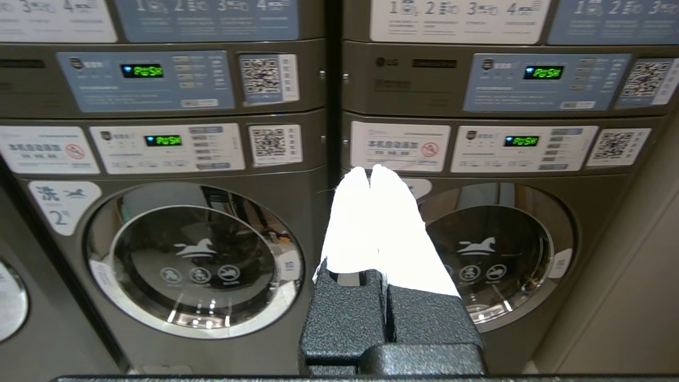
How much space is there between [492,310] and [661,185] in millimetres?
509

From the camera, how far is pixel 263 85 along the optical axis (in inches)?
24.98

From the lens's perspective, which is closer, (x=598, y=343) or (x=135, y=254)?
(x=135, y=254)

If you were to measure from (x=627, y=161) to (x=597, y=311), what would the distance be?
1.706ft

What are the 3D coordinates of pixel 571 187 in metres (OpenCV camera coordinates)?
(0.509, -0.012, 0.763)

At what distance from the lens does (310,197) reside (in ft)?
2.608

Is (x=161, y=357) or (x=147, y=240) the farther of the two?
(x=161, y=357)

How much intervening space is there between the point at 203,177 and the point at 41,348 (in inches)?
33.41

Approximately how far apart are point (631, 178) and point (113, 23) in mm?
1069

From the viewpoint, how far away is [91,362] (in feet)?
3.619

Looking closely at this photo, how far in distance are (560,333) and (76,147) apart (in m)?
1.424

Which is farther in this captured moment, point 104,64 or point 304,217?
point 304,217

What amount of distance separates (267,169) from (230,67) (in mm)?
217

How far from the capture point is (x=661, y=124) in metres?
0.695

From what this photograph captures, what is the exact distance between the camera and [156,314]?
95.3cm

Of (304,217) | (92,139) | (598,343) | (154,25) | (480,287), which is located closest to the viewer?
(154,25)

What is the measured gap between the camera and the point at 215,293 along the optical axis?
0.945 meters

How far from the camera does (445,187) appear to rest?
750 mm

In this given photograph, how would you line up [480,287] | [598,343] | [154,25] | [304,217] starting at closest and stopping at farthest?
[154,25]
[304,217]
[480,287]
[598,343]

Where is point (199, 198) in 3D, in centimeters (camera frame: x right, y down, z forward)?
(-31.5, 1.4, 76.7)

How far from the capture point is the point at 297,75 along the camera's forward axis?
0.633 meters

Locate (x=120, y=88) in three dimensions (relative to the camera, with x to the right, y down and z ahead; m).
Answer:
(-0.393, -0.185, 0.610)

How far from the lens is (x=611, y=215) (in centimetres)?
84.1
